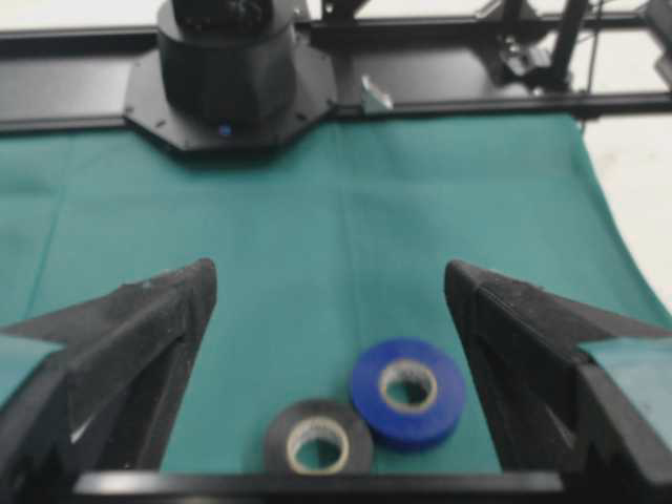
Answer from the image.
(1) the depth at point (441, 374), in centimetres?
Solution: 44.5
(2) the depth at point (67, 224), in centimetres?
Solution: 56.1
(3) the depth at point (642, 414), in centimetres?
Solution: 8.9
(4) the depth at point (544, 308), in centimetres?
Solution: 12.0
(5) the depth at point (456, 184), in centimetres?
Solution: 60.6
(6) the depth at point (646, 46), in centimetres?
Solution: 78.9
